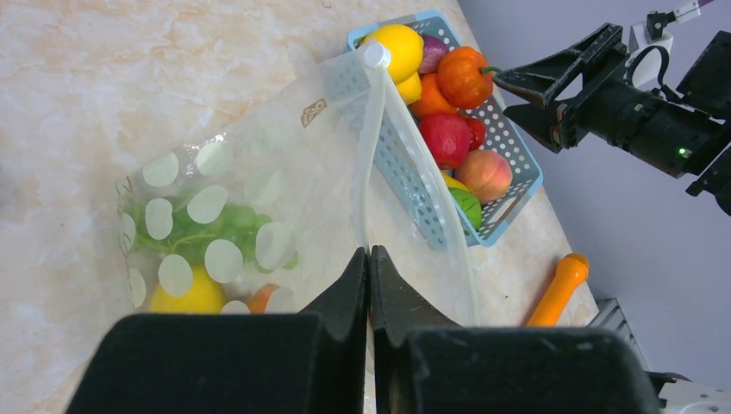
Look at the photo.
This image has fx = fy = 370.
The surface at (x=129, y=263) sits 299 mm from the camera.
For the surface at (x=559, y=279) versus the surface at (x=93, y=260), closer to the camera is the surface at (x=93, y=260).
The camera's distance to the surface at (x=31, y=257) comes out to 272 mm.
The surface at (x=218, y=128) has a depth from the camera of 385 mm.
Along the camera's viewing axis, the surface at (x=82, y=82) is 327 mm out.
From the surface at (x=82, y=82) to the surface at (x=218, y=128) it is 118 mm.
